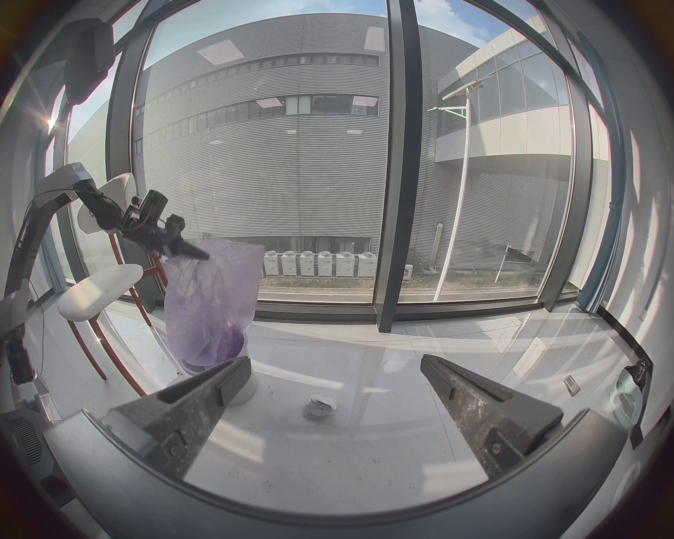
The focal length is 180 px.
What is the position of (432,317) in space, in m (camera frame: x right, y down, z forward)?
(0.544, 0.263, 0.934)

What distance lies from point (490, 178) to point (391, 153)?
0.527 metres

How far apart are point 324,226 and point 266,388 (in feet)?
2.290

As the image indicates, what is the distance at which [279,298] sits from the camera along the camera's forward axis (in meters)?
0.968

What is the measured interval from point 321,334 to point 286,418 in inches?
15.95

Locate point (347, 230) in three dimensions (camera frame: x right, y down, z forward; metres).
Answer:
(0.051, -0.179, 0.808)

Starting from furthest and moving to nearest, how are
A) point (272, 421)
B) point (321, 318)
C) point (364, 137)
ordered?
point (321, 318) > point (364, 137) > point (272, 421)

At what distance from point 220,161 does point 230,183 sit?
0.374 feet

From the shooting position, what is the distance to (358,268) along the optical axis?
2.922 feet

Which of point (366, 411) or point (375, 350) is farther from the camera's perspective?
point (375, 350)

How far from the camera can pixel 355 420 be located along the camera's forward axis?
482mm

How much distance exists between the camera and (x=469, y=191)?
0.692m

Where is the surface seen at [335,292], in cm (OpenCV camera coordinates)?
(-0.1, 11.5, 95.1)

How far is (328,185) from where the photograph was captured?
2.367ft

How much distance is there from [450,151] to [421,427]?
1.050 m

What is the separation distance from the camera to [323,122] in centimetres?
60.2

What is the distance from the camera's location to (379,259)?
0.853m

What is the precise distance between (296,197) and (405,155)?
0.458 m

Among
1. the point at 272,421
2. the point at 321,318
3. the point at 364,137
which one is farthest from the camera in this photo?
the point at 321,318

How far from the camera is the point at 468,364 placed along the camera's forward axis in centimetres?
64.1

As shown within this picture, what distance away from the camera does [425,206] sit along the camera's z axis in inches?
28.96
